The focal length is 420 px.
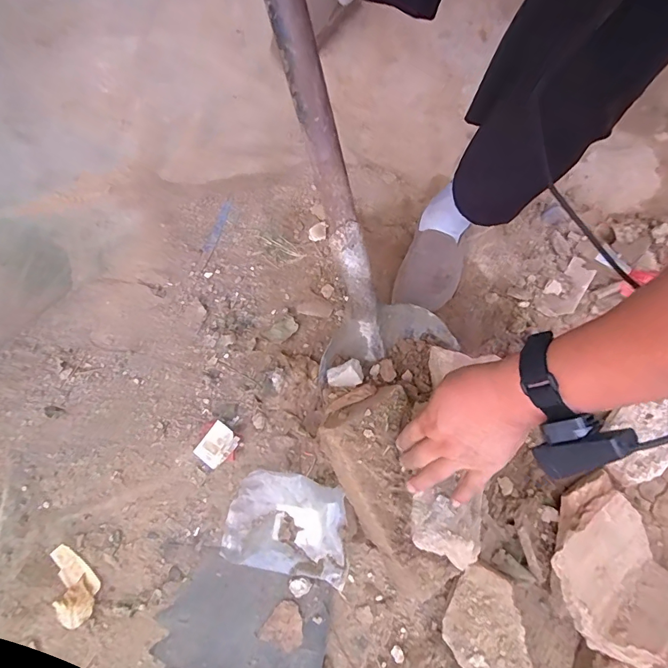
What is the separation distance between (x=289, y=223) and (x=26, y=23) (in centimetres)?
62.0

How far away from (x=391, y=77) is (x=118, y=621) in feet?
3.378

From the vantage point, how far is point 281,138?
2.678ft

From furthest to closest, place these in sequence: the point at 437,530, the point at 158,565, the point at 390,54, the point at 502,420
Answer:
the point at 390,54, the point at 158,565, the point at 437,530, the point at 502,420

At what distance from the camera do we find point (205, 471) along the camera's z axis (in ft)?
1.961

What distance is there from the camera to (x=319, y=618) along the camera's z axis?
1.735 ft

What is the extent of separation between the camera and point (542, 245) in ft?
2.545

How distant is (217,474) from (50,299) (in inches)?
16.09

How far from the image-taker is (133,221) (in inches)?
29.34

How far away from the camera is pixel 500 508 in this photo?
60.0 centimetres

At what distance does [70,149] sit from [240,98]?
31.9cm

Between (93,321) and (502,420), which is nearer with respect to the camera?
(502,420)

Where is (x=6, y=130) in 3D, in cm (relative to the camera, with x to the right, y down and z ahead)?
(-57.5, -35.7, 74.4)

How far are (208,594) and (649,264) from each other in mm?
892

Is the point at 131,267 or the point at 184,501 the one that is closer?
the point at 184,501

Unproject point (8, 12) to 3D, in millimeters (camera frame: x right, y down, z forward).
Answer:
(-607, -601, 792)

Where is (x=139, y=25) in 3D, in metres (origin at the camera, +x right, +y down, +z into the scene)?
(-0.371, -0.588, 0.808)

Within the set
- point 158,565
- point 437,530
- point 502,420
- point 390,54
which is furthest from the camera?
point 390,54

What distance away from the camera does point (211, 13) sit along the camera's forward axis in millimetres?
808

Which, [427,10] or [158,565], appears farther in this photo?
[427,10]

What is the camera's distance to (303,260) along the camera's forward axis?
739mm

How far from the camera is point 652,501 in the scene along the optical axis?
0.615m

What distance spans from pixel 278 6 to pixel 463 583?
0.634 meters
